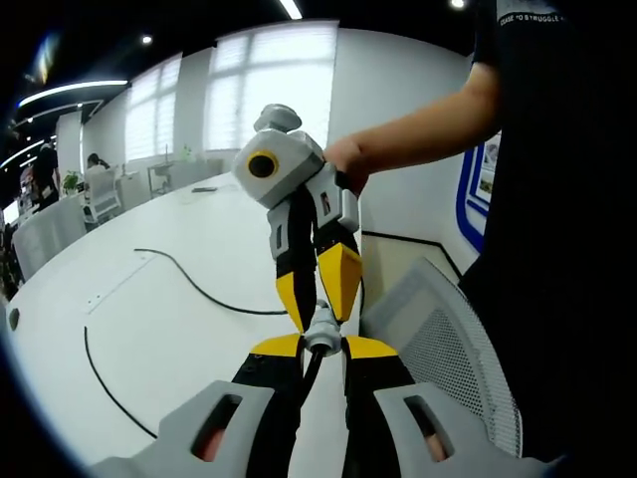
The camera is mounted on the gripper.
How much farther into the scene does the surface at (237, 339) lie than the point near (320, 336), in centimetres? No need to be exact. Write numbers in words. twenty centimetres
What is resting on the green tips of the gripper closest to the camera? The tips of that gripper are yellow rather than green, and a small grey part with a black cable is positioned between them.
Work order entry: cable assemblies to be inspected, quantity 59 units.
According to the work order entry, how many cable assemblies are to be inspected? The work order entry specifies 59 units.
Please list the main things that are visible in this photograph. The photograph shows two grippers, a grey connector-like part, black cable, a white table, chairs, windows, ceiling lights and people.
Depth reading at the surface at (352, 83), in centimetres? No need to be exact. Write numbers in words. one hundred eighty-seven centimetres
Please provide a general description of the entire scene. The scene is a bright office viewed through a wide-angle lens, with a long white table extending into the background. In the foreground, two grippers with yellow tips meet at a small grey part attached to a black cable, and a person in dark clothing holds the farther gripper. Chairs, windows with blinds and other people are visible around the room.
